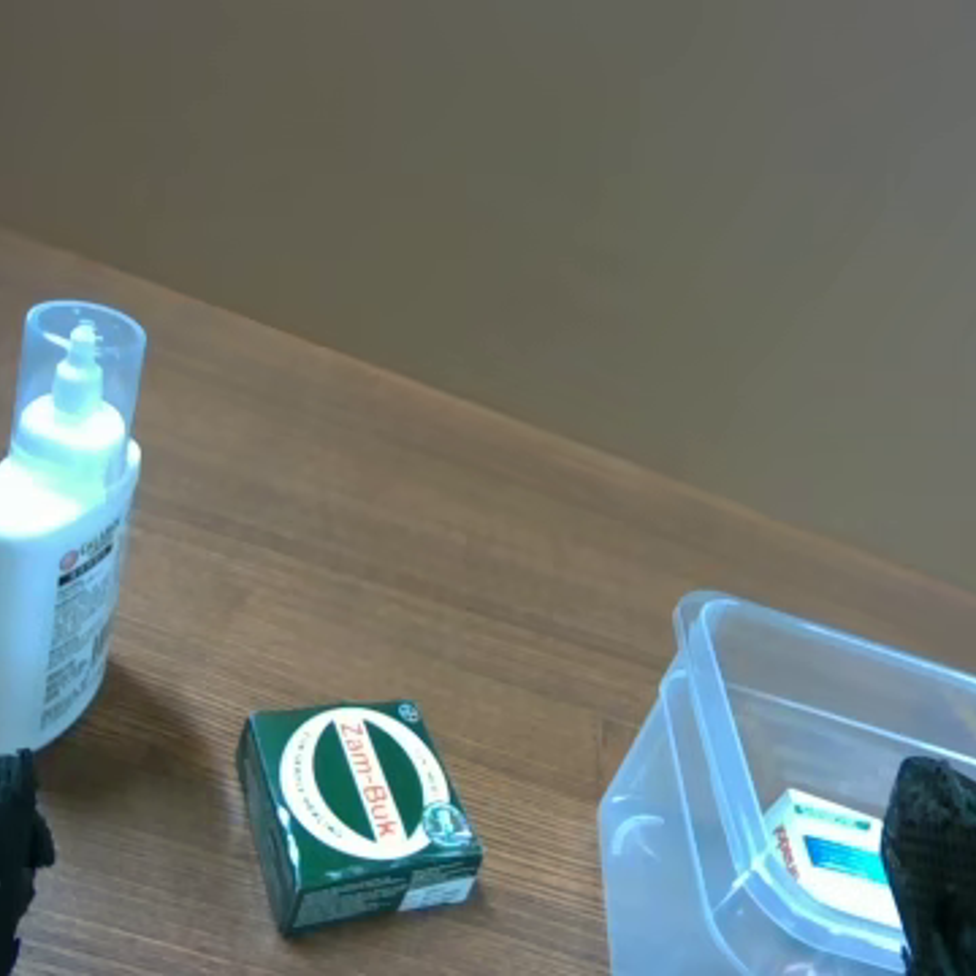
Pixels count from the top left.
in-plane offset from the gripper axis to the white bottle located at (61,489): left: 10.6 cm, then down: 2.9 cm
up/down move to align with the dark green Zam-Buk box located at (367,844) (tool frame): down: 13.6 cm
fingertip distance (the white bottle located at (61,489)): 17.5 cm
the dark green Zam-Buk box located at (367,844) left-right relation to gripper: left
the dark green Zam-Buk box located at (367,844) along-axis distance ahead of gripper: 11.6 cm
